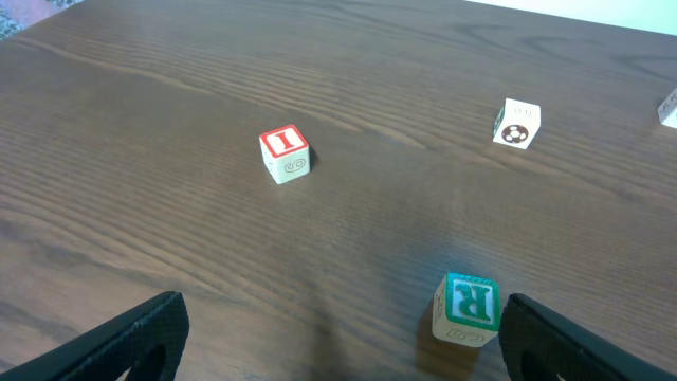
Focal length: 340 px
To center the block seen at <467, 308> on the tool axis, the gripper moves 7 cm right and 7 cm down.
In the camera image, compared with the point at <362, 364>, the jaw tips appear higher.
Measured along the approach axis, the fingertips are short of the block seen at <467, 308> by 7 cm.
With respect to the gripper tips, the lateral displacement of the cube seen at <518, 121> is 15 cm right.
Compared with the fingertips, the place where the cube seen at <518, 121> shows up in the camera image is higher.
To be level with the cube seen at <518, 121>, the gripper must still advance 22 cm.
